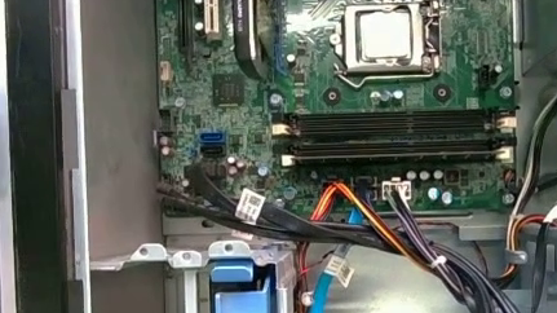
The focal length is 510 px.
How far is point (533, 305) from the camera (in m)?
0.284
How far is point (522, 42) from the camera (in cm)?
35.6
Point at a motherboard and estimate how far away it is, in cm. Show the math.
Position in the image: (335, 42)
Edges: (159, 62), (512, 62)
Apparent size = 512 - 159 = 353 px
Actual size ≈ 24.3 cm
Depth = focal length × actual size / apparent size = 510 × 24.3 / 353 = 35.1 cm
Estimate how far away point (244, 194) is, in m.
0.279
